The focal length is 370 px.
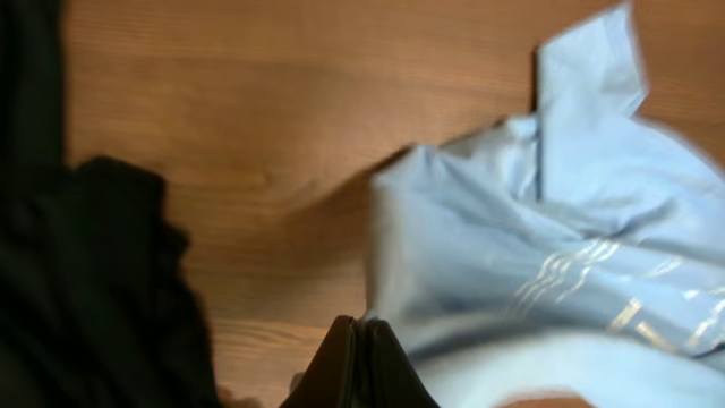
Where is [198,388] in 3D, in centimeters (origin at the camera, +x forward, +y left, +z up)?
(28.8, 13.1, -14.5)

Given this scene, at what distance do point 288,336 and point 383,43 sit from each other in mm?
253

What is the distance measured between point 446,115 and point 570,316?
7.75 inches

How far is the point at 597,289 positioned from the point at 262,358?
288mm

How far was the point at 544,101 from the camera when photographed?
30.8cm

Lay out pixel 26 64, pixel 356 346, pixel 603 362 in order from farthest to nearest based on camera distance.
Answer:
pixel 603 362 > pixel 26 64 > pixel 356 346

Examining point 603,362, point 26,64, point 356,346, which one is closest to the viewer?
point 356,346

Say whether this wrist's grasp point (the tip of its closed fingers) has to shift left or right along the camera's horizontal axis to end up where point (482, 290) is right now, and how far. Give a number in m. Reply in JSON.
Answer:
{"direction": "right", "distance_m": 0.096}

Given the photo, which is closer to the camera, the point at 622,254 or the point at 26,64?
the point at 26,64

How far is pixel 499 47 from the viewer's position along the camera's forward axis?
12.02 inches

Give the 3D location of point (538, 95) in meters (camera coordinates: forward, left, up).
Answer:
(0.311, -0.148, 0.093)

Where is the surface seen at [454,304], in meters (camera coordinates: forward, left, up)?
(0.295, -0.073, -0.080)

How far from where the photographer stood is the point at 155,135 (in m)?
0.28

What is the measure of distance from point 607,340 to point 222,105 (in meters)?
0.37

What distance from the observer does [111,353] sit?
0.872ft

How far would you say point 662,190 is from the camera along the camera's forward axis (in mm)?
322

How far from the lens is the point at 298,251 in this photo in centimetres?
30.3

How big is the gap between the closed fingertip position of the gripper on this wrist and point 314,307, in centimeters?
22.3

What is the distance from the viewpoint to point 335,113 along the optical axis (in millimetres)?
297

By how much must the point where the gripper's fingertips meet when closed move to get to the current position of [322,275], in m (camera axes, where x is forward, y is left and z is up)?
(0.212, 0.034, -0.025)

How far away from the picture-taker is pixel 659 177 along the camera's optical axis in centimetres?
32.1

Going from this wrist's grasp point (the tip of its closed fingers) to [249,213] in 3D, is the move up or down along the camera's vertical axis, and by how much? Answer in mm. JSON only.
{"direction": "up", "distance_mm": 27}

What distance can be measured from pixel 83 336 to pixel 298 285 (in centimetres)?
15.6

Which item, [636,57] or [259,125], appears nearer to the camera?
[259,125]

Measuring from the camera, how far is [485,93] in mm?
307

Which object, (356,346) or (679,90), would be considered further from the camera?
(679,90)

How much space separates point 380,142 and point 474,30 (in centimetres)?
12.1
